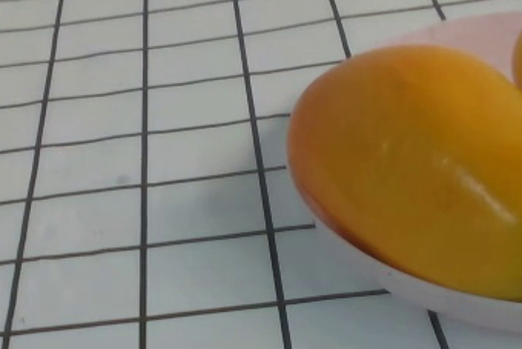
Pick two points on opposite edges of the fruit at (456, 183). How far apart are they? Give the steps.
Physical size ~ 6.6 cm
Edge pixels: (397, 267), (521, 93)
Apparent size = sqrt((521 - 397)**2 + (267 - 93)**2) = 214 px
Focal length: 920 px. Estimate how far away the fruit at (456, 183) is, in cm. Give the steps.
Distance from the camera = focal length * physical size / apparent size = 920 * 6.6 / 214 = 28.4 cm
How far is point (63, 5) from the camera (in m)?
0.537
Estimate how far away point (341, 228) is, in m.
0.314
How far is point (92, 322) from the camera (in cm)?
33.5
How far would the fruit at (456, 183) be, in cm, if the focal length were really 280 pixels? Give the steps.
Distance from the camera = focal length * physical size / apparent size = 280 * 6.6 / 214 = 8.6 cm
